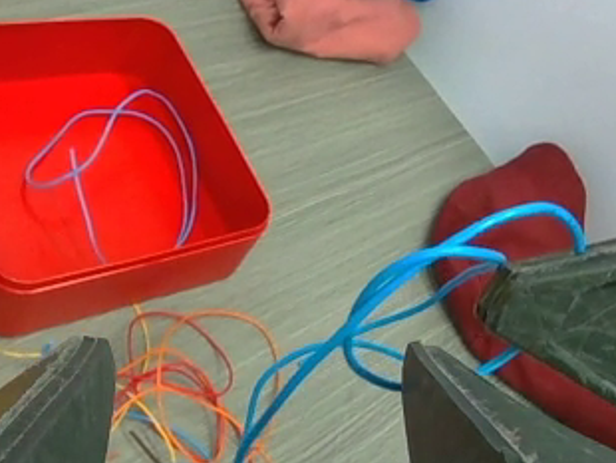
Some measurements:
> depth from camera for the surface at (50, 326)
Depth: 17.5 inches.
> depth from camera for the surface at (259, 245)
Depth: 21.8 inches.
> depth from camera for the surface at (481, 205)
Depth: 25.4 inches.
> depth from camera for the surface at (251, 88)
Depth: 25.3 inches.
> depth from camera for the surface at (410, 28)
Depth: 29.4 inches.
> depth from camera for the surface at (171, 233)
Depth: 20.6 inches.
